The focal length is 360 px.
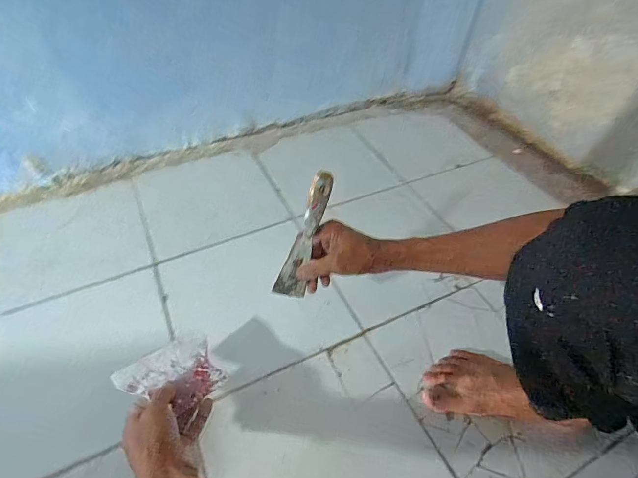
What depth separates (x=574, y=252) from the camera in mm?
326

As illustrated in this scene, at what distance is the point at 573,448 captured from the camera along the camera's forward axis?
0.500m

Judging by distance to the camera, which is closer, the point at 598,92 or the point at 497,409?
the point at 497,409

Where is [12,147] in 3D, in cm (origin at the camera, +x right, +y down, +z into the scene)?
(-65.1, -19.4, 73.3)

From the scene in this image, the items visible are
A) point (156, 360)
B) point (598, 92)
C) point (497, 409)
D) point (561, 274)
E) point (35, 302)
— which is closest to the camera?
point (561, 274)

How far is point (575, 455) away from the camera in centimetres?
49.7

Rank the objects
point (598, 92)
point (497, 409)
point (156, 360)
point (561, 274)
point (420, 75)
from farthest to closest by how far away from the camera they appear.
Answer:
point (420, 75)
point (598, 92)
point (497, 409)
point (156, 360)
point (561, 274)

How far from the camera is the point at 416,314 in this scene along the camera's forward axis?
66.0 cm

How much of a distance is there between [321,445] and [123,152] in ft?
2.555

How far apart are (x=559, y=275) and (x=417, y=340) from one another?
32.3cm

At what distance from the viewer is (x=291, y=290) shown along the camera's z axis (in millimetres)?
488

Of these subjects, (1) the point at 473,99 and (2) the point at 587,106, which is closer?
(2) the point at 587,106

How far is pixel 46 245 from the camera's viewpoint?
2.402 feet

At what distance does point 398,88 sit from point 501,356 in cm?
85.1

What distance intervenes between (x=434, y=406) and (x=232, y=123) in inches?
31.13

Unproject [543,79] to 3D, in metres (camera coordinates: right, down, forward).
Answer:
(0.572, -0.407, 0.939)

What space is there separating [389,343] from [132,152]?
74.5 cm

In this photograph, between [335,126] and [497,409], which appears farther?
[335,126]

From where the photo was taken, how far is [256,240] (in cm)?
74.2

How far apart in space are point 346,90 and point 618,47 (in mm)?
654

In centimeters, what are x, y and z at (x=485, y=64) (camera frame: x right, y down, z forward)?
(47.8, -50.5, 105.6)

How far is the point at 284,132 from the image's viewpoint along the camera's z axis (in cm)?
101.1

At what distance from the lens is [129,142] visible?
846 mm
